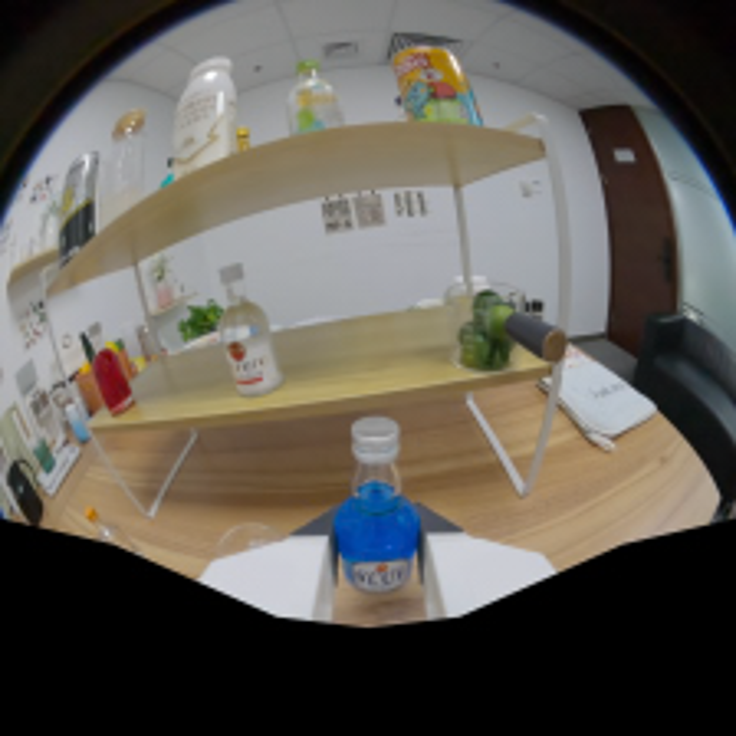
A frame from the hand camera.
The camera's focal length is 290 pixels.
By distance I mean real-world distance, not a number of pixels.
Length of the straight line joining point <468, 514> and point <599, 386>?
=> They're about 33.2 cm apart.
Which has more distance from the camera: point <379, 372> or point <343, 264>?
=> Farther: point <343, 264>
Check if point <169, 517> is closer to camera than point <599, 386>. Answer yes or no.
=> Yes.
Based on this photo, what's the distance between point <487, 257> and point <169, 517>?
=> roughly 224.2 cm
